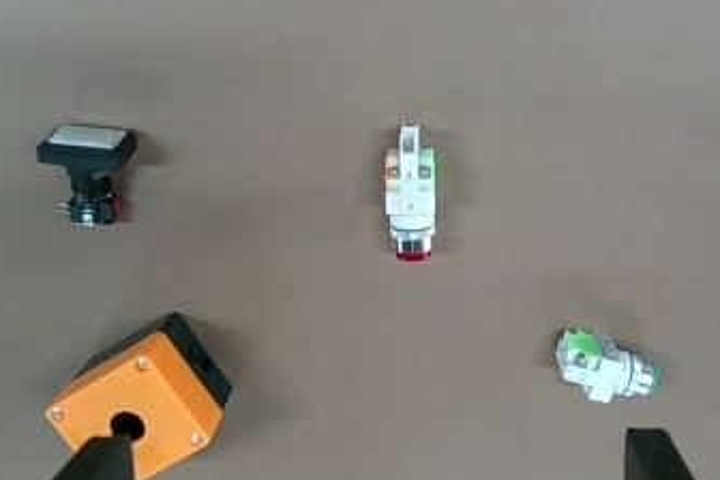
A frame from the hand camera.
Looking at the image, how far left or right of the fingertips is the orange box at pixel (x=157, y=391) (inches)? 6.3 in left.
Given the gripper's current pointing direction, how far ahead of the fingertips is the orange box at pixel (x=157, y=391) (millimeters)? 329 mm.
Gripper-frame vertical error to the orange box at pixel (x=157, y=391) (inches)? 4.8 in down.
